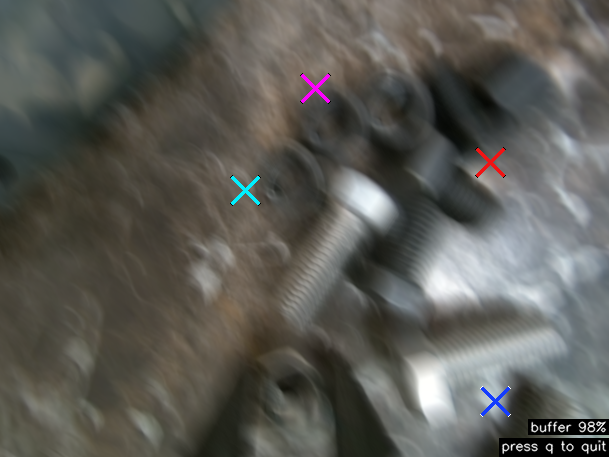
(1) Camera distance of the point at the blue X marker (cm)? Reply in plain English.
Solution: The distance between the lens and the point at the blue X marker is 10 cm.
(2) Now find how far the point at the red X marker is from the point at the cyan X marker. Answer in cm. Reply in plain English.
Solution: The actual distance between the point at the cyan X marker and the point at the red X marker is close to 9 cm.
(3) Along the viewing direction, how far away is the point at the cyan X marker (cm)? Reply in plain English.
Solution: In camera coordinates, the point at the cyan X marker has a depth of 10 cm.
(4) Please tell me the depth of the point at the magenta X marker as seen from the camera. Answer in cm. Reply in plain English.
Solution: The photo places the point at the magenta X marker at a depth of 10 cm.
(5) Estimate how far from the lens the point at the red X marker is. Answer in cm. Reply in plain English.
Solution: The distance from the camera to the point at the red X marker is 10 cm.
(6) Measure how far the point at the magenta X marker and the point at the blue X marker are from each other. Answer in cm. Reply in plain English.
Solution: The real-world distance between the point at the magenta X marker and the point at the blue X marker is approximately 13 cm.
